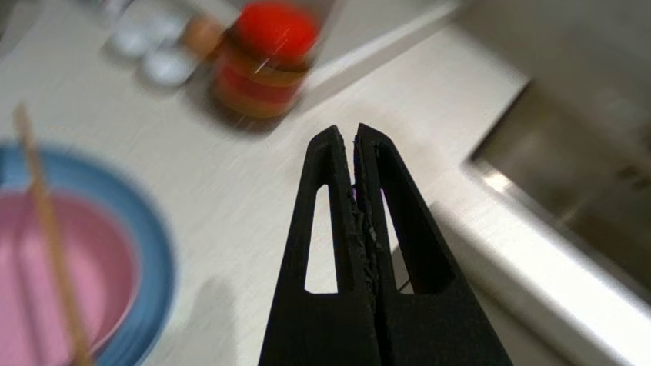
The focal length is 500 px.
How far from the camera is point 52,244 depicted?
0.28 meters

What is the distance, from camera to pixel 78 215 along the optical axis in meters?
0.31

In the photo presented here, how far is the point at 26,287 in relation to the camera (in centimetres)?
29.9

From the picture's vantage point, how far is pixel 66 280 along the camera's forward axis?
27.8 cm

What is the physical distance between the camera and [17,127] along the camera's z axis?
0.40 metres

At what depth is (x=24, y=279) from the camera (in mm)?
300

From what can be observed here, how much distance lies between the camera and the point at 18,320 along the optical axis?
11.32 inches
